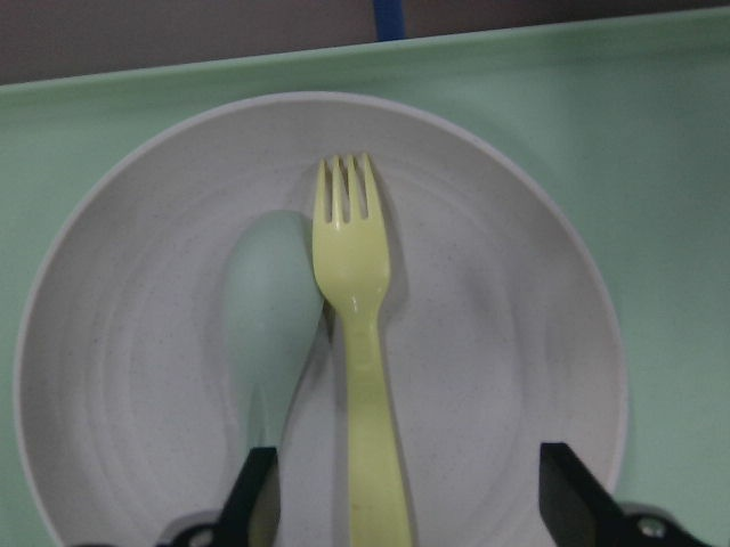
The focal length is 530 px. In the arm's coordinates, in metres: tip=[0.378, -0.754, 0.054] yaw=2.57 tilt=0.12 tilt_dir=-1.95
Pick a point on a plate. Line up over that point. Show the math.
Plate: at (503, 344)
Going straight down, the gripper lands at: (403, 436)
Gap right in the image ≈ 0.036 m
Gap up in the image ≈ 0.034 m
Image right, in the arm's axes = (cos(yaw), sin(yaw)) = (cos(2.57), sin(2.57)) = (-0.841, 0.541)
Image up, in the arm's axes = (-sin(yaw), cos(yaw)) = (-0.541, -0.841)
Move = gap right · image right + gap up · image up = 0.036 · (-0.841, 0.541) + 0.034 · (-0.541, -0.841) = (-0.049, -0.009) m
Goal = tip + move = (0.378, -0.754) + (-0.049, -0.009) = (0.329, -0.763) m
Length of the move = √((-0.049)² + (-0.009)²) = 0.050 m
Lined up before the move (within 0.02 m)? 0.050 ≥ 0.02, so no
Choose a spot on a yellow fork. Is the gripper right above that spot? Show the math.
Yellow fork: at (348, 242)
Going straight down, the gripper lands at: (403, 436)
Gap right in the image ≈ -0.017 m
Gap up in the image ≈ 0.070 m
Image right, in the arm's axes = (cos(yaw), sin(yaw)) = (cos(2.57), sin(2.57)) = (-0.841, 0.541)
Image up, in the arm's axes = (-sin(yaw), cos(yaw)) = (-0.541, -0.841)
Move = gap right · image right + gap up · image up = -0.017 · (-0.841, 0.541) + 0.070 · (-0.541, -0.841) = (-0.024, -0.068) m
Goal = tip + move = (0.378, -0.754) + (-0.024, -0.068) = (0.354, -0.822) m
Length of the move = √((-0.024)² + (-0.068)²) = 0.072 m
Lined up (within 0.02 m)? 0.072 ≥ 0.02, so no
